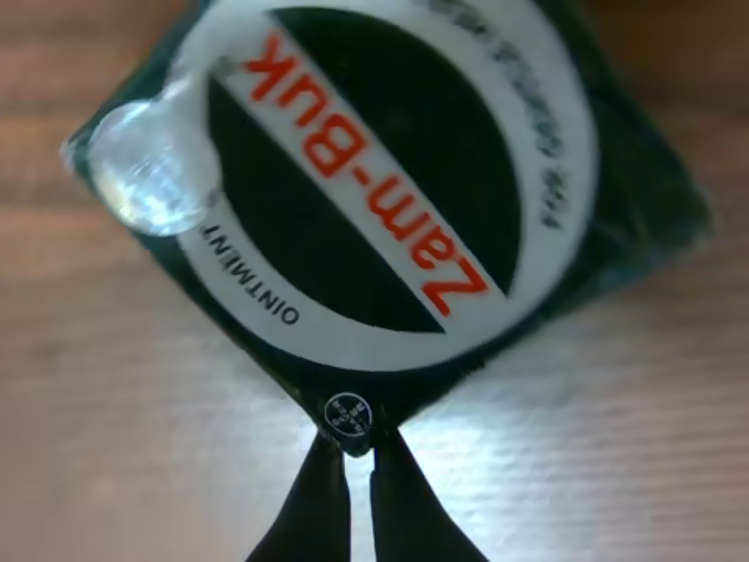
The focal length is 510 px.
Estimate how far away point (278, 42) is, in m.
0.07
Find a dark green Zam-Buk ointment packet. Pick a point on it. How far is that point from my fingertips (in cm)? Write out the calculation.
Where the fingertips would meet: at (343, 464), depth: about 9.5 cm
Dark green Zam-Buk ointment packet: at (386, 169), depth: about 7.1 cm
Ahead = object depth - fingertip depth = 7.1 - 9.5 = -2.4 cm
Right of the fingertips: about 0.6 cm
Down from the fingertips: about -5.0 cm
Distance = sqrt(ahead^2 + right^2 + down^2) = sqrt((-2.4)^2 + 0.6^2 + (-5.0)^2) = 5.6 cm
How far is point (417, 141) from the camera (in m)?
0.07
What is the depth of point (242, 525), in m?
0.12
